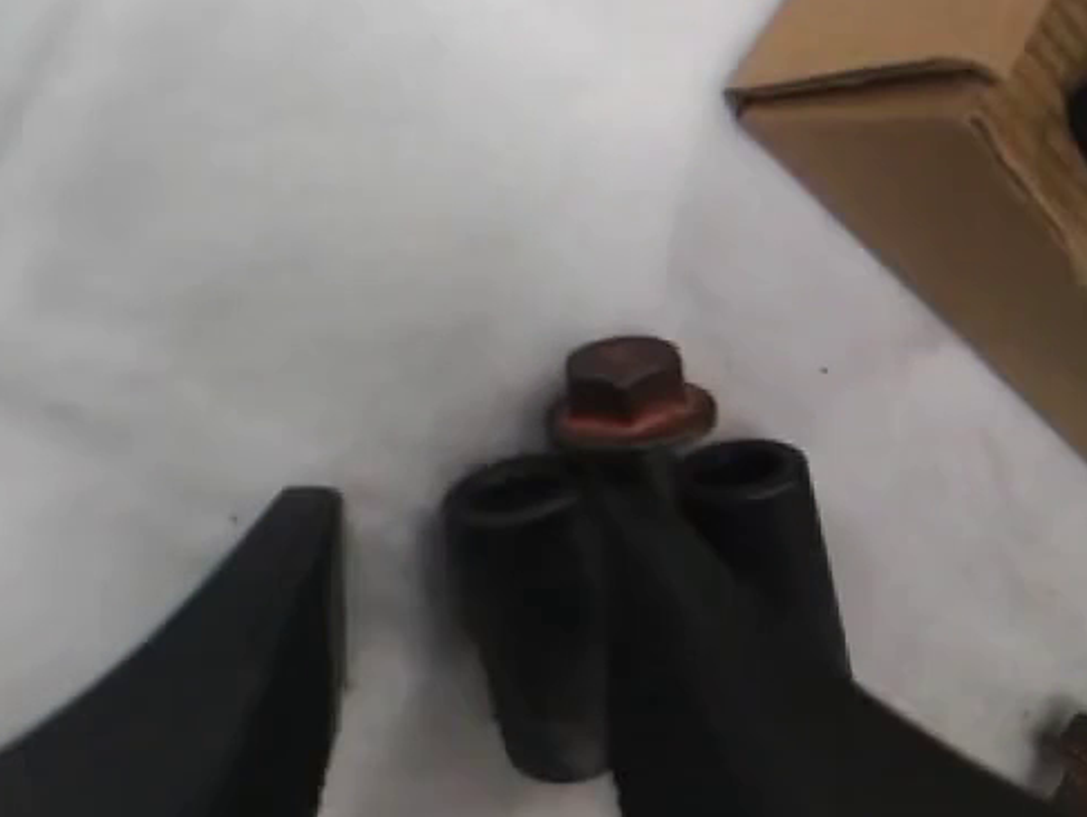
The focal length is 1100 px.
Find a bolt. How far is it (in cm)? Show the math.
Pixel: (627, 399)
Opposite edges: (566, 393), (707, 393)
Size in pixels = 707 - 566 = 141 px
Real size ≈ 1.8 cm
Distance from the camera = focal length · real size / size in pixels = 1100 · 1.8 / 141 = 14.0 cm
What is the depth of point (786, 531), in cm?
13.8
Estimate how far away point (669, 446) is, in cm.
13.1
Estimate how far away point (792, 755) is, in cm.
6.9
